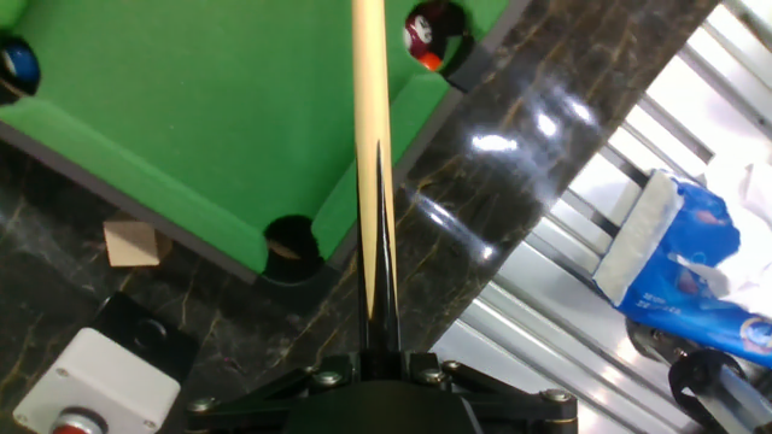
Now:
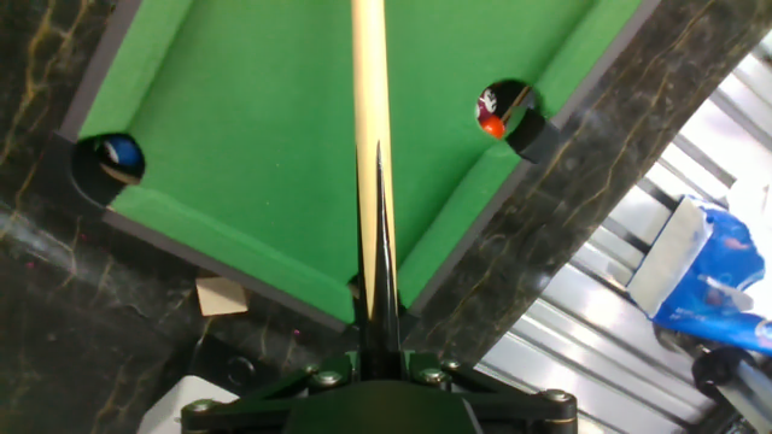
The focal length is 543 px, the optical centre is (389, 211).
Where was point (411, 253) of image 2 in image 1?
[330, 195]
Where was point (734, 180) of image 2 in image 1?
[712, 154]
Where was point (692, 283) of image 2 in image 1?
[662, 264]
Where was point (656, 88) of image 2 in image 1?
[618, 41]
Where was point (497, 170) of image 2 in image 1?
[424, 98]
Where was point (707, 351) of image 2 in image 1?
[685, 354]
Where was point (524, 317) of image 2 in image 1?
[476, 302]
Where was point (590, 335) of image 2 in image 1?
[554, 330]
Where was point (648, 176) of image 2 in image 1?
[614, 145]
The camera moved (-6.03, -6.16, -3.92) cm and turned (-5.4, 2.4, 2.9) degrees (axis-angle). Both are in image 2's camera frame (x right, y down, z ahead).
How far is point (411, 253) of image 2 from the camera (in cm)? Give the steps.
Match in image 1: (330, 195)
Lens distortion: small
With the camera's turn undone = (330, 195) rotated by (5.4, -2.4, -2.9) degrees = (304, 147)
Disparity in x = 304 - 411 = -107 px
Pixels from centre = 304 - 389 = -85 px
Depth = (focal length * move right - pixels from centre * move ahead) / disparity = (543 * (-6.03) - (-85) * (-3.92)) / (-107) = (-3274.29 - 333.2) / (-107) = -3607.49 / (-107) = 33.7 cm
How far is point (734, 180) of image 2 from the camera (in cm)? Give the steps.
Match in image 1: (712, 154)
Lens distortion: small
With the camera's turn undone = (712, 154) rotated by (5.4, -2.4, -2.9) degrees = (682, 88)
Disparity in y = 88 - 180 = -92 px
Pixels from centre = 88 - 211 = -123 px
Depth = (focal length * move down - pixels from centre * move ahead) / disparity = (543 * (-6.16) - (-123) * (-3.92)) / (-92) = (-3344.88 - 482.16) / (-92) = -3827.04 / (-92) = 41.6 cm
